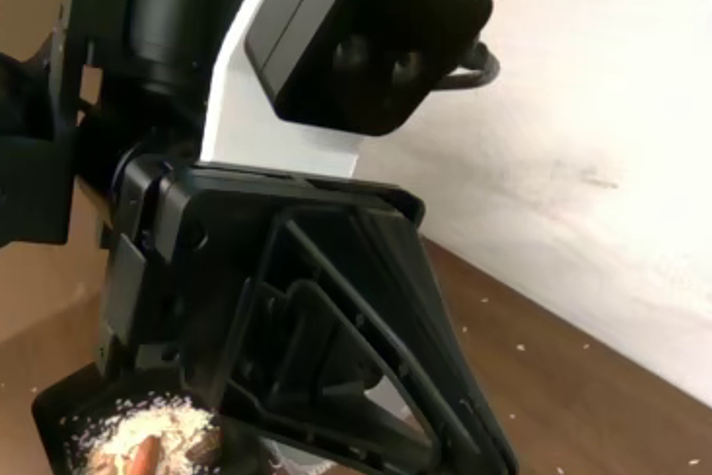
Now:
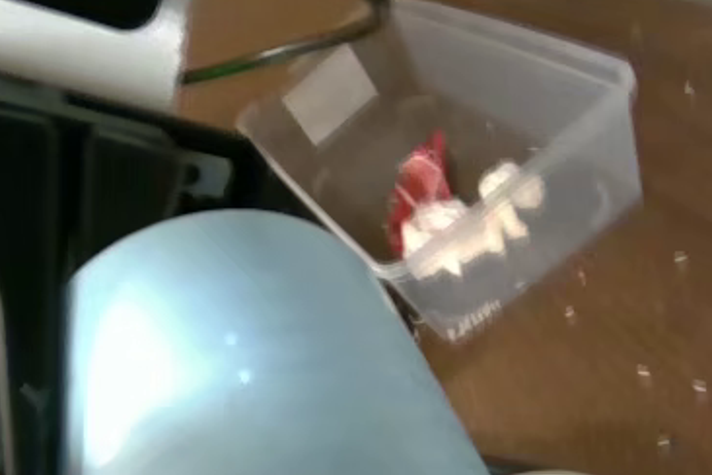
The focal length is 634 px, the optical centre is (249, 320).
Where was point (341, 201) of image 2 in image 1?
hidden
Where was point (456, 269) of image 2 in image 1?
hidden
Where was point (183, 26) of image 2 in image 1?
moved
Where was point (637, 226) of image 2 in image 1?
hidden
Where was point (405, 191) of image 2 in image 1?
hidden
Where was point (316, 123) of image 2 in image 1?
hidden
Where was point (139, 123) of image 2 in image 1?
moved
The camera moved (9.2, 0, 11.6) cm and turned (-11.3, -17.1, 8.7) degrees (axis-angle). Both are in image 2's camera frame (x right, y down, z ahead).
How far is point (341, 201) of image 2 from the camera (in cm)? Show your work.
Same point in image 1: hidden, so can't triangulate
Depth by eye ~ 60.4 cm
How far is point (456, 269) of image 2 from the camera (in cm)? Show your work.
Same point in image 1: hidden, so can't triangulate
Depth by eye ~ 39.0 cm
